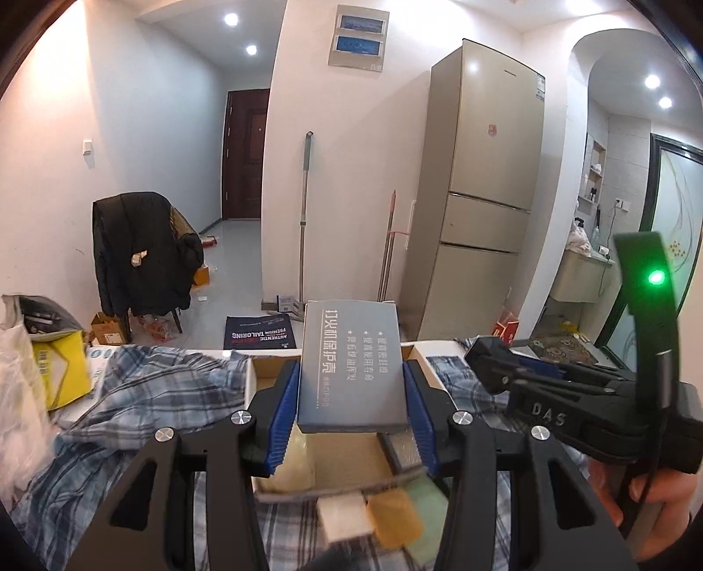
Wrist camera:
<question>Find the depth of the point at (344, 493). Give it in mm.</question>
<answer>211 millimeters.</answer>
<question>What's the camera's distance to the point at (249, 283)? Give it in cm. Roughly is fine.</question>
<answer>217 centimeters.</answer>
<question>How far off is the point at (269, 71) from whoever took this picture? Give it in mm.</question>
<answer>2876 millimeters.</answer>
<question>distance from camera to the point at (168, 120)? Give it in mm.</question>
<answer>1801 millimeters.</answer>
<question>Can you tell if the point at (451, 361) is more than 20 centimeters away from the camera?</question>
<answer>Yes.</answer>
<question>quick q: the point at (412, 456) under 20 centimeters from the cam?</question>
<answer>No.</answer>
